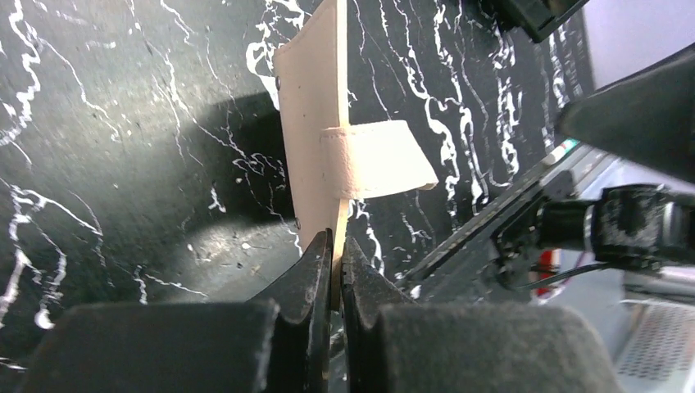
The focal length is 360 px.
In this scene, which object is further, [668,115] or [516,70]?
[516,70]

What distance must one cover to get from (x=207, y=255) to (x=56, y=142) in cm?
9.6

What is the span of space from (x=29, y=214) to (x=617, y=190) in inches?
18.65

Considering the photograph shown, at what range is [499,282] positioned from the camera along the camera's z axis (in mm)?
402

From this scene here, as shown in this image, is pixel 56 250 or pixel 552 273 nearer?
pixel 56 250

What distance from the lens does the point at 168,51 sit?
0.662ft

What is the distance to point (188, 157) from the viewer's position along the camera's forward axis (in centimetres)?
20.9

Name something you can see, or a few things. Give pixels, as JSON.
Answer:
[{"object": "card holder", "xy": [311, 107]}]

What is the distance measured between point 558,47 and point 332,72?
0.502 meters

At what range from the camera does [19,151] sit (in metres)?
0.166

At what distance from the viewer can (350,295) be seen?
86 millimetres

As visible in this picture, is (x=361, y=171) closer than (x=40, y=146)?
Yes

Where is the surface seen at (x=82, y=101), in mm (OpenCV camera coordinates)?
(-133, -50, 179)

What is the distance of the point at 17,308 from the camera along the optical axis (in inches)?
6.54

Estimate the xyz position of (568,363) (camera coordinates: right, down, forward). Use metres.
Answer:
(0.020, 0.014, 0.030)

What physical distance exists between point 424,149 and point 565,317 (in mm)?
303

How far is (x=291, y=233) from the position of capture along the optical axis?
0.817 ft

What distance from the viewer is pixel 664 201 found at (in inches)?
12.98
